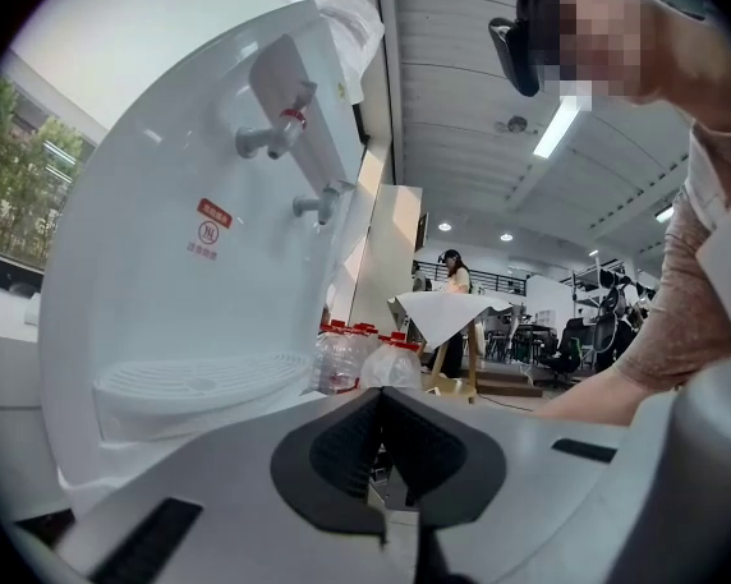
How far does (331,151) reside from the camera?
0.237 metres

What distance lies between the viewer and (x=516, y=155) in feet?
5.818

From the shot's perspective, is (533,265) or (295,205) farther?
(533,265)

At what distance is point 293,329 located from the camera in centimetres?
26.4

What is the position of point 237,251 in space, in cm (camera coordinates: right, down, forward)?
(-12.2, -3.9, 16.5)

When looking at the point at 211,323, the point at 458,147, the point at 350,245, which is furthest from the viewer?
the point at 458,147

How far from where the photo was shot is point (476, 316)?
0.645 metres

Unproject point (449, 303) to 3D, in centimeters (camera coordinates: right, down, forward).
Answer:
(34.3, 4.7, 74.7)

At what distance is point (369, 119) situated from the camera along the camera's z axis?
5.533 ft

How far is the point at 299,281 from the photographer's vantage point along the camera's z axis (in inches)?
10.73

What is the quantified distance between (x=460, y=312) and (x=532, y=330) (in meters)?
3.524

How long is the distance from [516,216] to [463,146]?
1.647 m

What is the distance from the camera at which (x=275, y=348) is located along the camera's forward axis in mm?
232

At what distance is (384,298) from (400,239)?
1.713ft

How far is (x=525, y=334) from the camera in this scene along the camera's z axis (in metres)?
2.974

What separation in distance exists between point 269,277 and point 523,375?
9.772ft

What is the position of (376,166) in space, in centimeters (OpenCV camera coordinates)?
(9.7, -129.8, 179.9)

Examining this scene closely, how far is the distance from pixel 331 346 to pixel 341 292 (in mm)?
800

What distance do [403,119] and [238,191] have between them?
104.99 inches

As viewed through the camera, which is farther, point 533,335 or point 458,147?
point 533,335

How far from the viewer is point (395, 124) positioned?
1.780m

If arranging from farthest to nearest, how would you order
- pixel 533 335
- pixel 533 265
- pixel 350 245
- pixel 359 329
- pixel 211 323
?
pixel 533 265
pixel 533 335
pixel 350 245
pixel 359 329
pixel 211 323

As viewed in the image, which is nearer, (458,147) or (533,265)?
(458,147)
